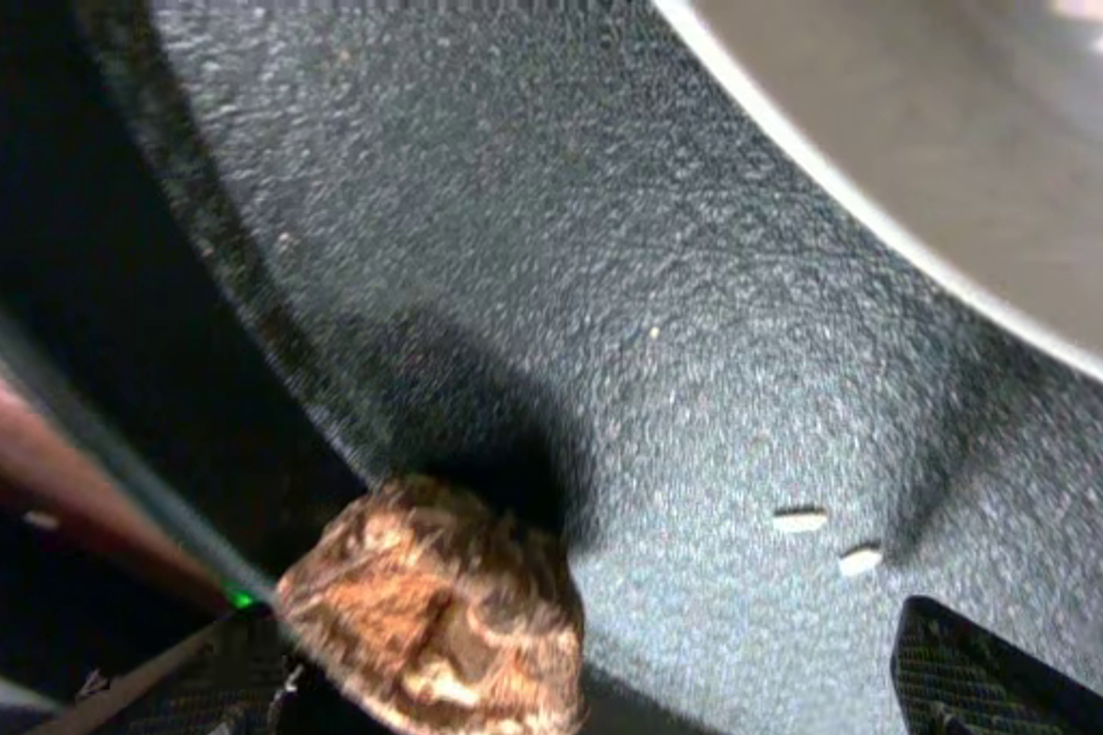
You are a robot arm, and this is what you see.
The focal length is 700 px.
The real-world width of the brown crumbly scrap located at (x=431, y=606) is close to 4.2 cm.
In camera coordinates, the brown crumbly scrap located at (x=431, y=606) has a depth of 9.8 cm.
